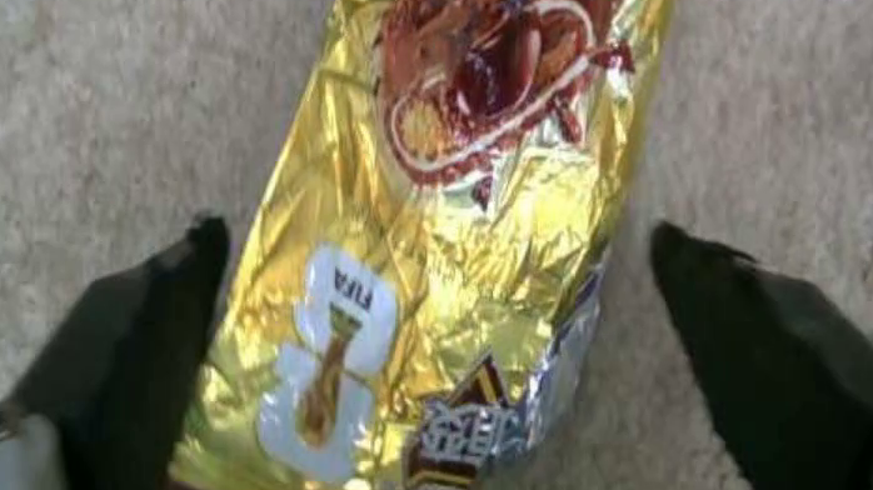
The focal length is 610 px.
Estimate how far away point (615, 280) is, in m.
0.134
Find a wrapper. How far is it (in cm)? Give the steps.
Position in the image: (445, 214)
Edge pixels: (291, 124), (612, 236)
Apparent size = sqrt((612 - 291)^2 + (236 - 124)^2) = 340 px
True size ≈ 6.5 cm
Distance from the camera = focal length * true size / apparent size = 610 * 6.5 / 340 = 11.7 cm
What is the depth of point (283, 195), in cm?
11.8
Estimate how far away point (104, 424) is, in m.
0.079
